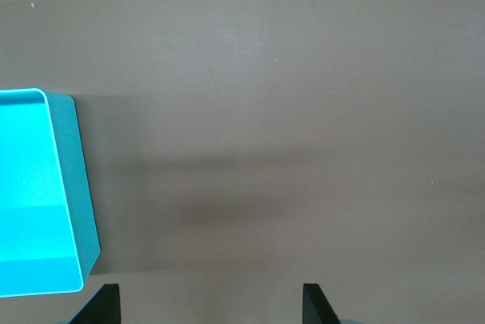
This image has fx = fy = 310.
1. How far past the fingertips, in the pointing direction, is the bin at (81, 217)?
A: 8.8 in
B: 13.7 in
B
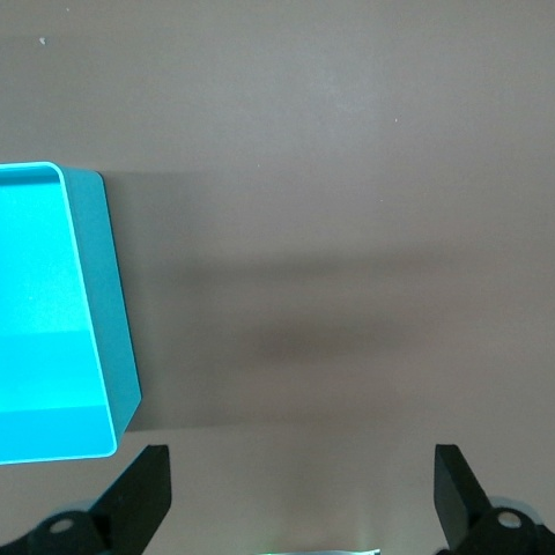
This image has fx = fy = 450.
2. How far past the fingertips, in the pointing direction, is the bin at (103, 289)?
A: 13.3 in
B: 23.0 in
A
